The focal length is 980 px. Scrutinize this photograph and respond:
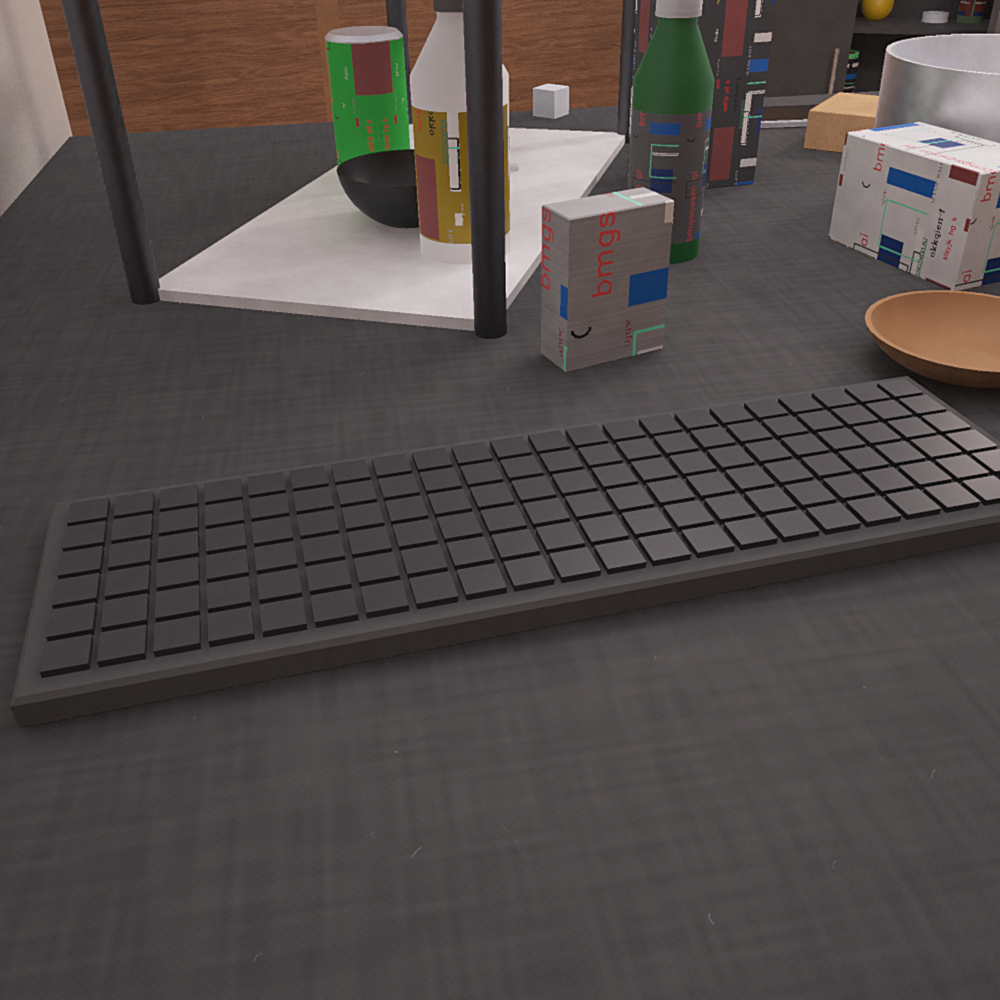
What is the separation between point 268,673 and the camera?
0.35 meters

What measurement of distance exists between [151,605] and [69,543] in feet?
0.19

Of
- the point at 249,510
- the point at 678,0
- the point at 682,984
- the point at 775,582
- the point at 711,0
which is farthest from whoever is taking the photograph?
the point at 711,0

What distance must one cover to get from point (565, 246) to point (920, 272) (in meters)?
0.30

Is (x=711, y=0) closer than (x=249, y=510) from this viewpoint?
No

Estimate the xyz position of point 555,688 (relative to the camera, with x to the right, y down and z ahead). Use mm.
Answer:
(20, 68, 353)

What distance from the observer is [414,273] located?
0.69m

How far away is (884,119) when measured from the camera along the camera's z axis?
2.587 feet

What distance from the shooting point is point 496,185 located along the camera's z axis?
0.56 meters

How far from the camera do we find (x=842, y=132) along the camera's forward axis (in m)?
0.96

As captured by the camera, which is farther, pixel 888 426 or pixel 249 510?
pixel 888 426

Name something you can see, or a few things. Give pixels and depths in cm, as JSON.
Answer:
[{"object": "box", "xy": [604, 277], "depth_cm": 54.7}, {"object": "can", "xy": [367, 90], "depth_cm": 82.5}]

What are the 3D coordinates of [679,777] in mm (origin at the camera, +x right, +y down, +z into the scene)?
(58, 90, 318)

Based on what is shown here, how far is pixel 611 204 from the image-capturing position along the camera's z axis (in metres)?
0.54

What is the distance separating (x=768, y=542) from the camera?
398 millimetres

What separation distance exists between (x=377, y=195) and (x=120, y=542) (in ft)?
1.35

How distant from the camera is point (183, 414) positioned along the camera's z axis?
0.53m

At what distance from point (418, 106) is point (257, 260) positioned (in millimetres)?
163
